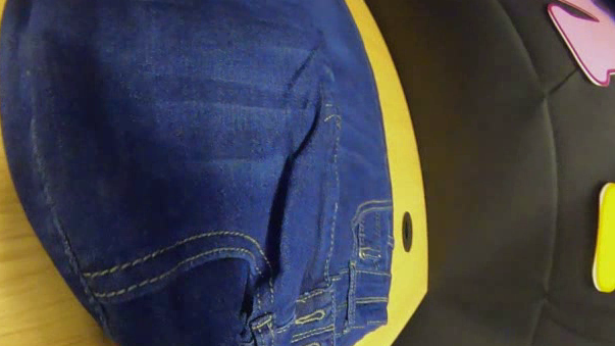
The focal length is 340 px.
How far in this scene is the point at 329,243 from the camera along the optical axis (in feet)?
0.72

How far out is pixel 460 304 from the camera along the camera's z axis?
497 mm

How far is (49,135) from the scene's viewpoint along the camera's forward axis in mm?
81

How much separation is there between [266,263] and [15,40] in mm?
159

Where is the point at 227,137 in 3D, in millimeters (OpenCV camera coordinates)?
(-34, -18, 142)

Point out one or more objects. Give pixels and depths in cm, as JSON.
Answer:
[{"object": "jeans", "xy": [182, 125], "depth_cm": 12.2}]

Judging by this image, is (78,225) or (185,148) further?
(185,148)

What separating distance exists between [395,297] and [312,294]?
24.9 centimetres

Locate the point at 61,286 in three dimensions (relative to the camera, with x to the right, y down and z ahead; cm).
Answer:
(-8.0, 4.0, 7.9)

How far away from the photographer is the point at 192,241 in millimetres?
115

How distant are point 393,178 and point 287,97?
256 millimetres

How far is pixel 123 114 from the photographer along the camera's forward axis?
103 mm

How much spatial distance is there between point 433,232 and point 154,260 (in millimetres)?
531

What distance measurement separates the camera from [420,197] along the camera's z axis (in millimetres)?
535

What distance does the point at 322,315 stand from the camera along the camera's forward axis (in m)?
0.20

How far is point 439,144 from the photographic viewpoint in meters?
0.52

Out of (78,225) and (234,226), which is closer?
(78,225)

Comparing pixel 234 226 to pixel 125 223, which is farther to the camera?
pixel 234 226
